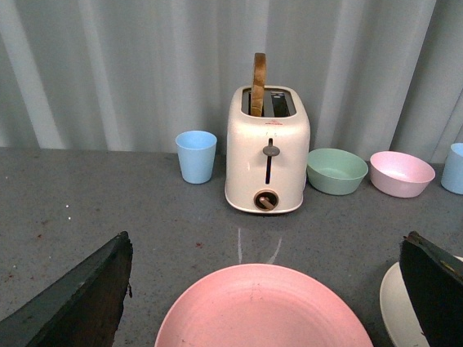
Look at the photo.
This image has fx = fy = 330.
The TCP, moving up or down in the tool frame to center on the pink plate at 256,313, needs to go 278 mm down.
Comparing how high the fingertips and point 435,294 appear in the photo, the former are higher.
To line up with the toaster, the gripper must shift right.
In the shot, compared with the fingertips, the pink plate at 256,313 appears lower.
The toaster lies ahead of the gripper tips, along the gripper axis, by 360 mm.
